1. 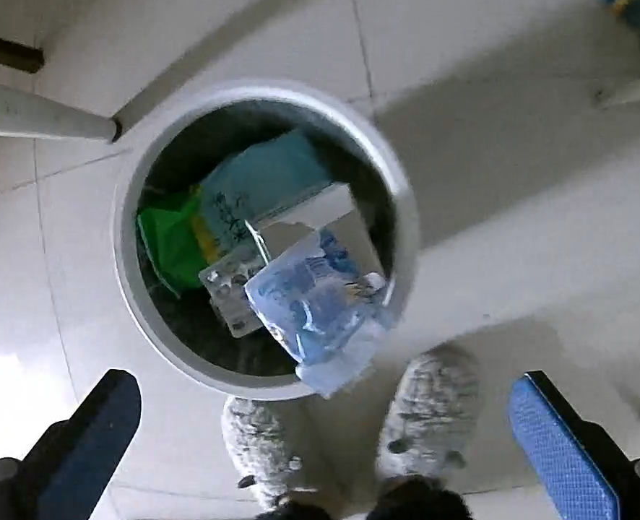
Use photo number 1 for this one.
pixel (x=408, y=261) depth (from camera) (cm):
32.0
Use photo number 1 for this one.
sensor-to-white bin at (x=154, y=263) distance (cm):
38.5
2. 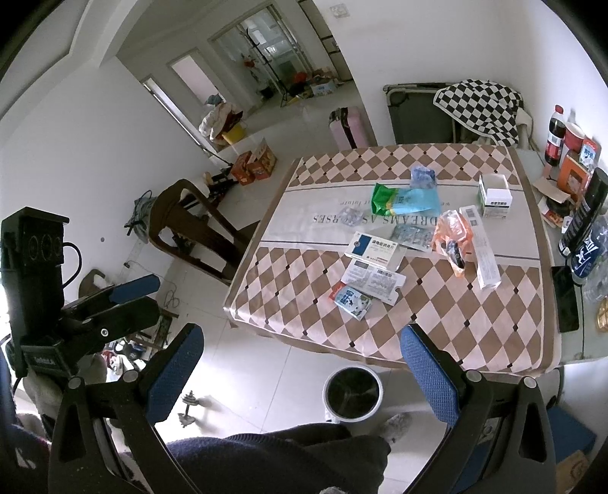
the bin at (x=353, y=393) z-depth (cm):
96.0
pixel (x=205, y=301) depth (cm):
188.0
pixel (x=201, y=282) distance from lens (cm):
202.6
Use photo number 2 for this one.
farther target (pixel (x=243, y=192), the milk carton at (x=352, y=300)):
pixel (x=243, y=192)
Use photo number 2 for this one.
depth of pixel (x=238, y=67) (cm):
344.7
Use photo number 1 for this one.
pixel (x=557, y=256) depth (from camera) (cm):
54.7
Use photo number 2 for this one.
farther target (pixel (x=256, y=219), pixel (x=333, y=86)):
pixel (x=333, y=86)
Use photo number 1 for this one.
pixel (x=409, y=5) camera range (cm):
54.2
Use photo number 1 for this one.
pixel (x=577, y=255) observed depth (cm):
54.1
